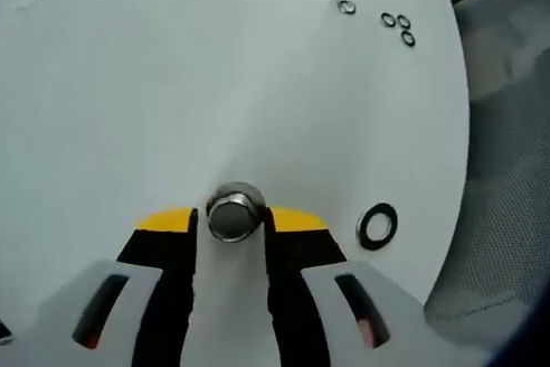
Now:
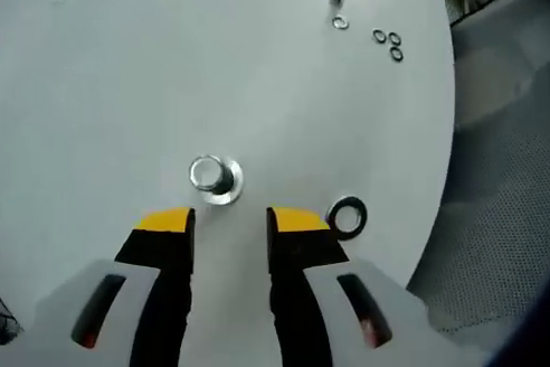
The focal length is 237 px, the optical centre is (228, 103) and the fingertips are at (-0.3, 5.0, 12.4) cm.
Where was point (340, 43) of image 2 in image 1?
[347, 28]
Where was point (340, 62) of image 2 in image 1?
[349, 52]
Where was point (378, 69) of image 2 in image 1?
[389, 56]
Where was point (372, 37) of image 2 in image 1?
[381, 21]
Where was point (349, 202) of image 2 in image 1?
[380, 209]
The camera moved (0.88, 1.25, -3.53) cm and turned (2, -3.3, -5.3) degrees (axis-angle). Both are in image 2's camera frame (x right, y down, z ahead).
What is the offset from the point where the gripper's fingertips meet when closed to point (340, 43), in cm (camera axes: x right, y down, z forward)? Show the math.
Same point in image 1: (347, 28)
Lens distortion: too large to triangulate
Depth by eye ≈ 21.6 cm
Right of the camera ≈ 11.4 cm
Down from the camera ≈ -6.1 cm
From the fingertips = (right, down, depth) - fingertips = (11.4, -6.1, 21.6) - (-0.3, 5.0, 12.4) = (11.7, -11.1, 9.2) cm
Is that point where the fingertips would close? no
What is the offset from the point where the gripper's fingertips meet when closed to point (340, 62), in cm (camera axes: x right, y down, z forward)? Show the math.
Same point in image 1: (349, 52)
Lens distortion: too large to triangulate
Depth by eye ≈ 20.8 cm
Right of the camera ≈ 10.8 cm
Down from the camera ≈ -4.0 cm
From the fingertips = (right, down, depth) - fingertips = (10.8, -4.0, 20.8) - (-0.3, 5.0, 12.4) = (11.1, -9.0, 8.4) cm
Is that point where the fingertips would close? no
